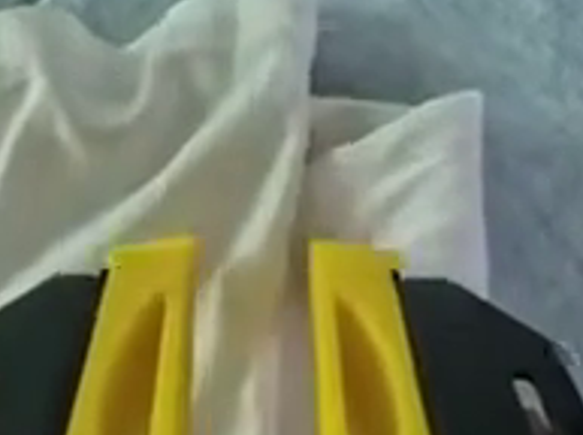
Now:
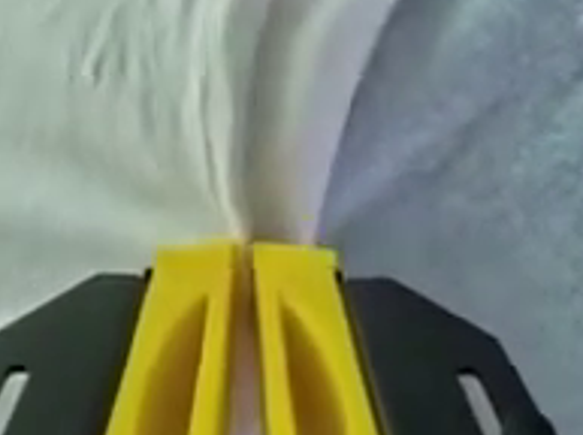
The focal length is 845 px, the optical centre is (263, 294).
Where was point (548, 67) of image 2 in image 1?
out of view
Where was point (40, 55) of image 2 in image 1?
out of view
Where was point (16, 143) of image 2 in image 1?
out of view
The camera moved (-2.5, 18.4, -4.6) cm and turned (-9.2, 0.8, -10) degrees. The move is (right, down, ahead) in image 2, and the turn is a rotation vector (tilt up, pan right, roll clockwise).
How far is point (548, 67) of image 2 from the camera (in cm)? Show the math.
In image 1: out of view, so can't triangulate
Depth by eye ≈ 21.2 cm
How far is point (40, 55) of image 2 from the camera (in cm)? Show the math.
In image 1: out of view, so can't triangulate
Depth by eye ≈ 25.7 cm
